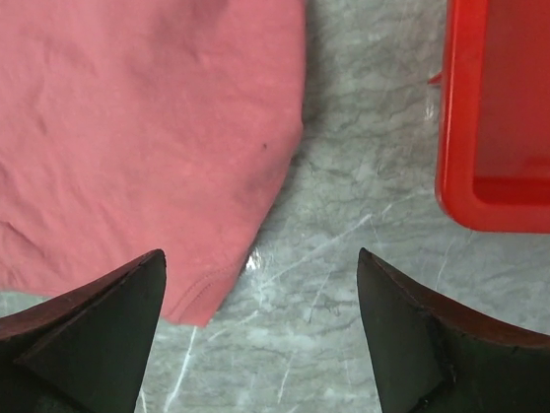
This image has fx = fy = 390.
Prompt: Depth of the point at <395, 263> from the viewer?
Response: ~10.3in

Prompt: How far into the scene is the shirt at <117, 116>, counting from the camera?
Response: ~10.5in

